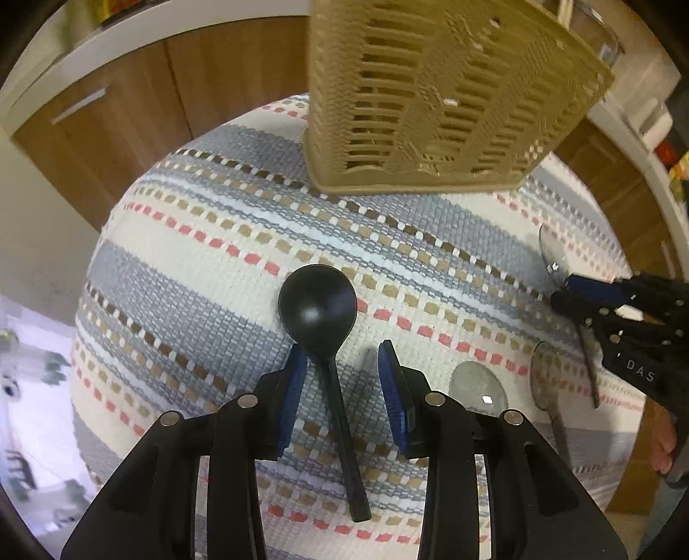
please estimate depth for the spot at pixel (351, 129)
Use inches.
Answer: 4.5
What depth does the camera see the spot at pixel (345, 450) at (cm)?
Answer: 11.2
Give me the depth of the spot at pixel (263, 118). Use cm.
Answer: 17.7
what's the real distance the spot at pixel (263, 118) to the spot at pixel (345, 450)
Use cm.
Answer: 23.5
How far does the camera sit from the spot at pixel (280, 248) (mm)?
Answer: 146
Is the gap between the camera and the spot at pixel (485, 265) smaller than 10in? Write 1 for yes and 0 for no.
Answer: 1
